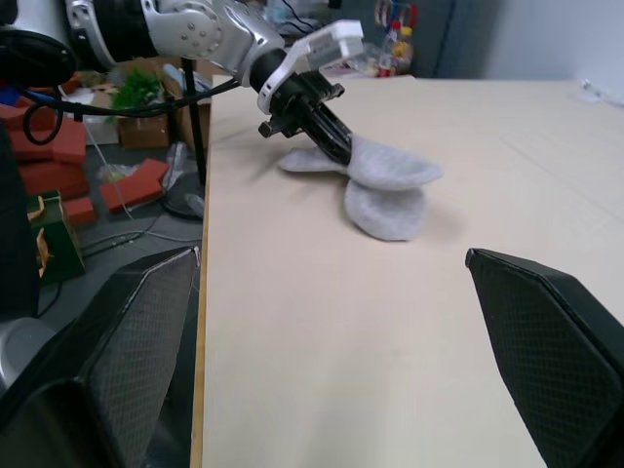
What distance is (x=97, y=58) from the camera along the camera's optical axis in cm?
32.3

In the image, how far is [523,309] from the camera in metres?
0.077

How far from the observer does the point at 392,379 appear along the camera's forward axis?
198mm

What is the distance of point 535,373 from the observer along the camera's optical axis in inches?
2.86

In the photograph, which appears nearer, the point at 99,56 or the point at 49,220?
the point at 99,56

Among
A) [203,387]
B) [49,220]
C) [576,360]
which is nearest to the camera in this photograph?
[576,360]

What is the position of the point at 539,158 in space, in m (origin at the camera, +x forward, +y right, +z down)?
(0.450, 0.269, -0.085)

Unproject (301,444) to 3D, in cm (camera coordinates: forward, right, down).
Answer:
(17.2, -0.5, 9.7)

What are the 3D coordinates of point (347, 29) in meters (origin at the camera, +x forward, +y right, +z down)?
(0.317, 0.029, -0.167)

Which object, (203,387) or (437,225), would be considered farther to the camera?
(437,225)

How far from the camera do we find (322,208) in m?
0.336

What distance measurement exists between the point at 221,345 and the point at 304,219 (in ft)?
0.445

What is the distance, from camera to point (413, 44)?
1.156 m

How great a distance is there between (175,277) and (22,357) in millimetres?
288

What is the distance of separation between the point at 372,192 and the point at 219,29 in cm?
19.5

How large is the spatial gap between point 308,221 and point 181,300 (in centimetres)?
23.0

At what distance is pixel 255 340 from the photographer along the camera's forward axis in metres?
0.220

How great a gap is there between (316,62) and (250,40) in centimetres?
6.4

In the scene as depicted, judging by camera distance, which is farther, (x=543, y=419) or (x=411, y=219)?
(x=411, y=219)

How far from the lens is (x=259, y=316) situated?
23.5 centimetres

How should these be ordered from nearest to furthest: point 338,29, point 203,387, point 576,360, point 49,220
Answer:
point 576,360 → point 203,387 → point 338,29 → point 49,220

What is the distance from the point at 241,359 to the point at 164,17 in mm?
280

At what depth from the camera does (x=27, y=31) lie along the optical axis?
0.915 feet
